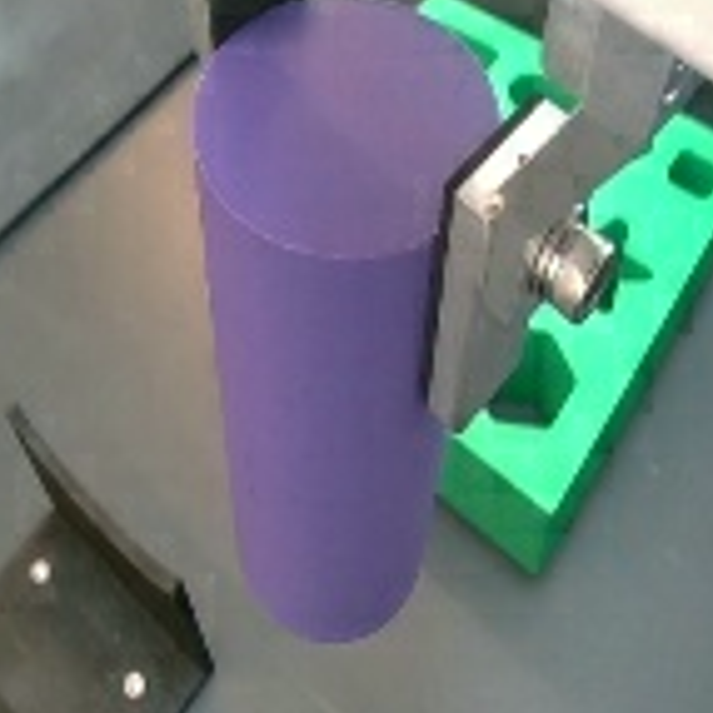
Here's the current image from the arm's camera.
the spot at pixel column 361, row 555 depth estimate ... 159 mm
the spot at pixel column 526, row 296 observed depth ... 115 mm
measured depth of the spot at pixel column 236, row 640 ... 390 mm
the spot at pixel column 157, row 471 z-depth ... 441 mm
